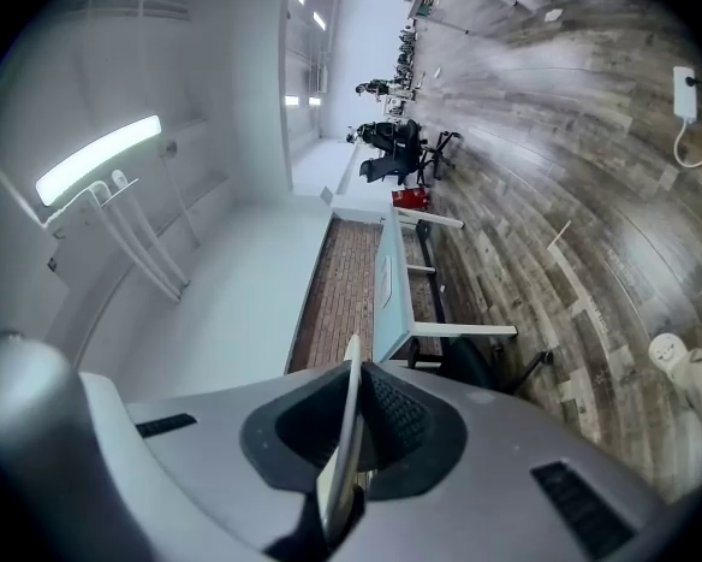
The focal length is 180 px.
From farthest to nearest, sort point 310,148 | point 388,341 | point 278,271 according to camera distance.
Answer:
point 310,148 > point 278,271 > point 388,341

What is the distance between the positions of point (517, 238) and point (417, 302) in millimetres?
1194

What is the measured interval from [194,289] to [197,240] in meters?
0.850

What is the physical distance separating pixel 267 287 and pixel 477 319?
1.943 metres

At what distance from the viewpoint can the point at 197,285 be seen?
5.532 feet

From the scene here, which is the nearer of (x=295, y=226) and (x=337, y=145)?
(x=295, y=226)

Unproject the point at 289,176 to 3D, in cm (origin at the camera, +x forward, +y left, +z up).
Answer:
(249.5, 96.0, 160.2)

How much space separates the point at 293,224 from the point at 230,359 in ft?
6.072

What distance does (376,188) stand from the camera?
352.2 centimetres

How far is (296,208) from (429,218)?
203.4 centimetres

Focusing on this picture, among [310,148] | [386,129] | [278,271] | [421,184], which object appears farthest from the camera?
[310,148]

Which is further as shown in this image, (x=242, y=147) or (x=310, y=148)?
(x=310, y=148)

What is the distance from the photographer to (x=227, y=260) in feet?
6.354

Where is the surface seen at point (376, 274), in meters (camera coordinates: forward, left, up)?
(1.958, -0.281, 0.066)

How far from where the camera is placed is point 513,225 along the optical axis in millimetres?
946

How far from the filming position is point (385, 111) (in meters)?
3.892

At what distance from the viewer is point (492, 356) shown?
40.05 inches

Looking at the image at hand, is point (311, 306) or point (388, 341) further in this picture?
point (311, 306)

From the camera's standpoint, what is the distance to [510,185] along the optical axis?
951mm

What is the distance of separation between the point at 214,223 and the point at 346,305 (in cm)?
238.5

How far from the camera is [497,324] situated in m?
1.041

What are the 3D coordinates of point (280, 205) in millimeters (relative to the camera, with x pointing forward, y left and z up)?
(2748, 1155, 1235)

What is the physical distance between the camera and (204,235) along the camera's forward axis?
218.2 cm
